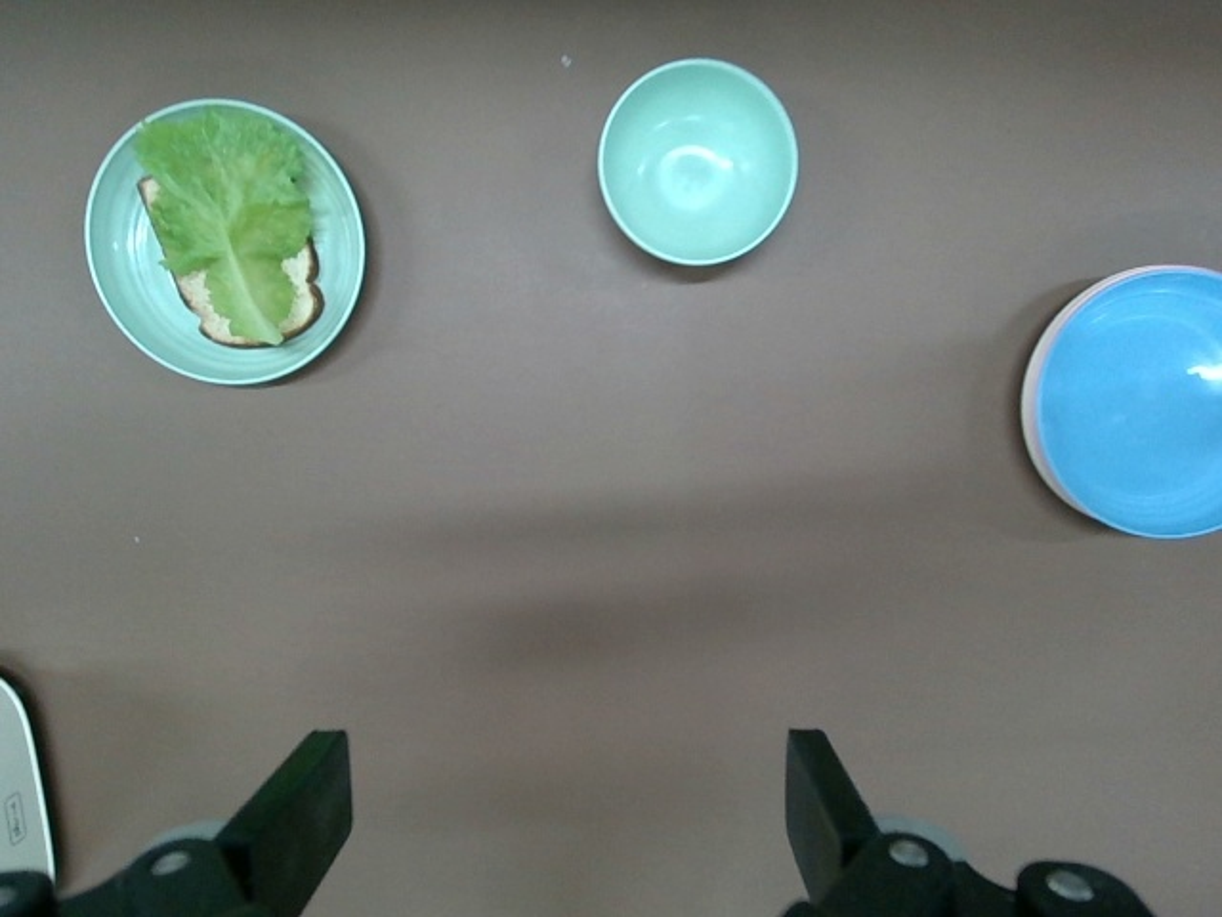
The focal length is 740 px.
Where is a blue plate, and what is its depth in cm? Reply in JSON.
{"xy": [1121, 386], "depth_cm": 56.2}
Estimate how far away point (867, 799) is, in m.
0.61
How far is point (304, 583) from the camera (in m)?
0.59
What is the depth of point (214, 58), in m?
0.54
